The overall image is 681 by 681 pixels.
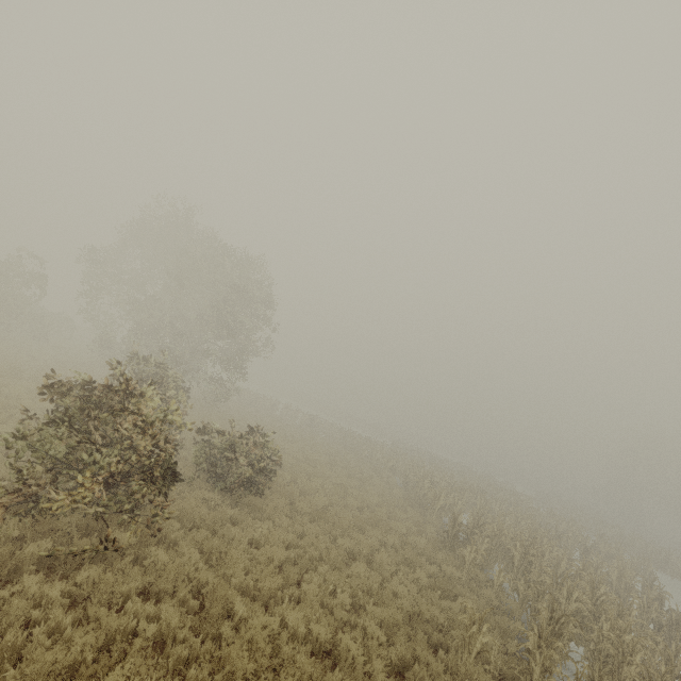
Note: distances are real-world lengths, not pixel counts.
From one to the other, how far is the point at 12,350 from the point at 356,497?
71.7 feet

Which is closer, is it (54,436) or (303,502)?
(54,436)

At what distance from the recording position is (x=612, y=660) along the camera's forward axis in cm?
838

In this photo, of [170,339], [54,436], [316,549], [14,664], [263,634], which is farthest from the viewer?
[170,339]

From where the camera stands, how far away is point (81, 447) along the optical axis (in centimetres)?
661

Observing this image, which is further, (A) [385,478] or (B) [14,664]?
(A) [385,478]

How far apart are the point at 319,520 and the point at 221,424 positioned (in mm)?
11513

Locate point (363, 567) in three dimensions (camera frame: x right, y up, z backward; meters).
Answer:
(0.62, -6.20, -9.30)

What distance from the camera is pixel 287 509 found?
11.6m

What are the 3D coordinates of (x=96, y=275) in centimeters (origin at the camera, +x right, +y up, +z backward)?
(-2010, 539, -2803)

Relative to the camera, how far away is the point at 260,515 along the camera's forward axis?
10.9 meters

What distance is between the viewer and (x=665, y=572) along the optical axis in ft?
93.2

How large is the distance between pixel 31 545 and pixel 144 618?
8.03 ft

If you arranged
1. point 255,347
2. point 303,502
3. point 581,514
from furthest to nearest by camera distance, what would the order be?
point 581,514 → point 255,347 → point 303,502

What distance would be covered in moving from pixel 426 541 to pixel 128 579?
35.0ft

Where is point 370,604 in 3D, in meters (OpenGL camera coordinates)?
(0.70, -6.10, -7.86)

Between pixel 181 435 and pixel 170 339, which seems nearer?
pixel 181 435

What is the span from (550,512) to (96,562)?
33030 millimetres

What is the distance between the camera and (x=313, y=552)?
9539 millimetres

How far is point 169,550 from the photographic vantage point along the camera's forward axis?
7484 millimetres

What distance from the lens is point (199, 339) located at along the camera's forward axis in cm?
2622
